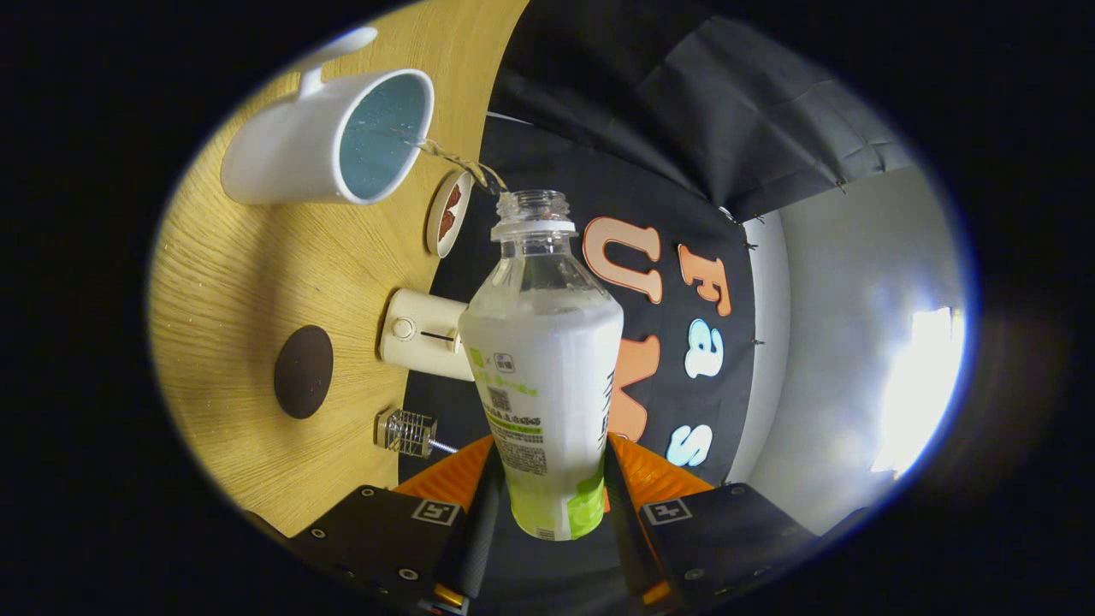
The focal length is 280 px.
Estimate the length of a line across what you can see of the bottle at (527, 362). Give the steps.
Actual size ≈ 4.9 cm
Endpoints: (468, 357), (613, 371)
Apparent size = sqrt((613 - 468)^2 + (371 - 357)^2) = 146 px
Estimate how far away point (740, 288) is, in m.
1.14
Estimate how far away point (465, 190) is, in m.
0.45
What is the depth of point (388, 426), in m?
0.36
